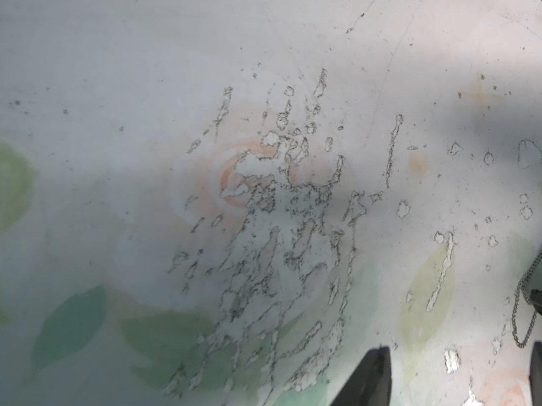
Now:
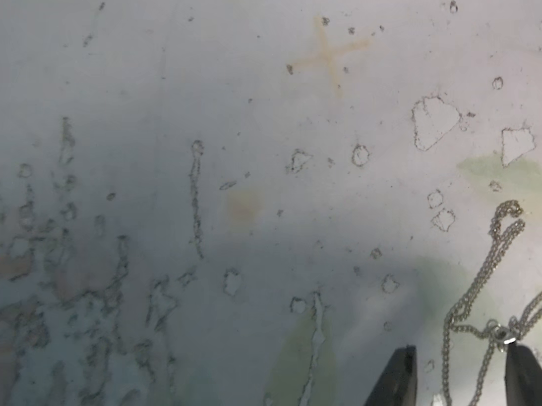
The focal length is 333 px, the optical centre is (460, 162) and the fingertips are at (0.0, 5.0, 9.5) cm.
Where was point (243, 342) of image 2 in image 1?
[402, 251]
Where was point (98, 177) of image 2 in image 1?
[335, 113]
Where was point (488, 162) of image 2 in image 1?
out of view
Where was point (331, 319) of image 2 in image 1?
[456, 252]
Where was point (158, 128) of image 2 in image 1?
[379, 98]
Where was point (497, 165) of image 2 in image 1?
out of view
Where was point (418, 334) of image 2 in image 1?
[503, 279]
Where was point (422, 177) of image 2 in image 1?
[518, 183]
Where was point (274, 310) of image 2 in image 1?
[425, 236]
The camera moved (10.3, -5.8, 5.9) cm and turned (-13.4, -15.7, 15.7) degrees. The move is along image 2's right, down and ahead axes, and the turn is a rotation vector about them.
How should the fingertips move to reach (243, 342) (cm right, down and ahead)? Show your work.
Match in image 1: (402, 251)
Lens distortion: small
Without the rotation = (402, 251) rotated by (13.4, 15.7, -15.7) degrees = (508, 171)
Parallax in x = 508 - 243 = 265 px
Pixels from centre = 508 - 460 = 48 px
Depth = (focal length * move right - pixels from centre * move ahead) / parallax = (333 * 10.3 - 48 * 5.9) / 265 = (3429.9 - 283.2) / 265 = 3146.7 / 265 = 11.9 cm
Right of the camera ≈ -7.7 cm
Down from the camera ≈ 6.0 cm
From the fingertips = (right, down, depth) - fingertips = (-7.7, 6.0, 11.9) - (0.0, 5.0, 9.5) = (-7.7, 1.0, 2.4) cm
Would the fingertips close on that exact spot? no
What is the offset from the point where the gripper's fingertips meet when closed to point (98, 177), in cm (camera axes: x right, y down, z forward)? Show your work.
Match in image 1: (335, 113)
Lens distortion: small
Without the rotation = (335, 113) rotated by (13.4, 15.7, -15.7) degrees = (408, 60)
Parallax in x = 408 - 98 = 310 px
Pixels from centre = 408 - 460 = -52 px
Depth = (focal length * move right - pixels from centre * move ahead) / parallax = (333 * 10.3 - (-52) * 5.9) / 310 = (3429.9 - (-306.8)) / 310 = 3736.7 / 310 = 12.1 cm
Right of the camera ≈ -13.1 cm
Down from the camera ≈ 0.4 cm
From the fingertips = (right, down, depth) - fingertips = (-13.1, 0.4, 12.1) - (0.0, 5.0, 9.5) = (-13.1, -4.6, 2.6) cm
Would the fingertips close on that exact spot? no
